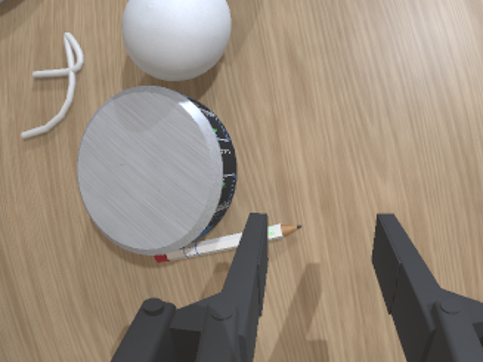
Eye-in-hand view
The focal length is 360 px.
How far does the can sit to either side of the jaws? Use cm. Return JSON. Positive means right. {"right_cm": -7.5}
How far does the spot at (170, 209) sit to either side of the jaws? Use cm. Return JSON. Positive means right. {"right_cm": -6.7}
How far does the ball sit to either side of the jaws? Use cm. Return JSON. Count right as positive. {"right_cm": -6.1}
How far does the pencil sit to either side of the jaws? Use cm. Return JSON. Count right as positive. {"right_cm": -4.8}
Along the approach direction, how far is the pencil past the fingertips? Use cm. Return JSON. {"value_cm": 5.5}
